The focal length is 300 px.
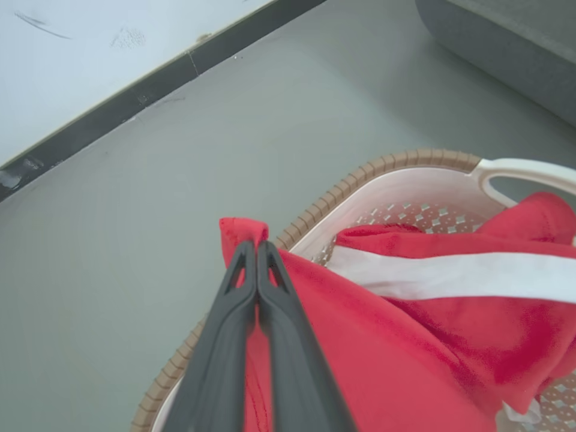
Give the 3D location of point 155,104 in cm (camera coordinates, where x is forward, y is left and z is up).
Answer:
(49.7, 23.7, 19.9)

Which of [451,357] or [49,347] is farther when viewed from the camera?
[49,347]

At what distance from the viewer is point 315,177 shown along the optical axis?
15.78 inches

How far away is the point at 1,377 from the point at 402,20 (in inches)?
32.03

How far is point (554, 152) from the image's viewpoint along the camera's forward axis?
0.38m

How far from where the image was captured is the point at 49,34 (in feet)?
1.14

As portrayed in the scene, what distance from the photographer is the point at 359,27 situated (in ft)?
1.69

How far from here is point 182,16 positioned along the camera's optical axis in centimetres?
43.7

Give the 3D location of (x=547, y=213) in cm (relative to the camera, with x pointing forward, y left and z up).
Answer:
(16.8, -14.2, 0.2)

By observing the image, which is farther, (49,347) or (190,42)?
(190,42)

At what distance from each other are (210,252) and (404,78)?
0.39 m

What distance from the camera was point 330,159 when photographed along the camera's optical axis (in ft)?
1.35

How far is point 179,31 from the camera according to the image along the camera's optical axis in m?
0.45

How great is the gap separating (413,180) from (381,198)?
0.085ft

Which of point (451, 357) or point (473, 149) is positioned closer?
point (451, 357)

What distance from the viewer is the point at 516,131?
39.4 cm

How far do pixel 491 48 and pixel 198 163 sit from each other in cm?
39.0
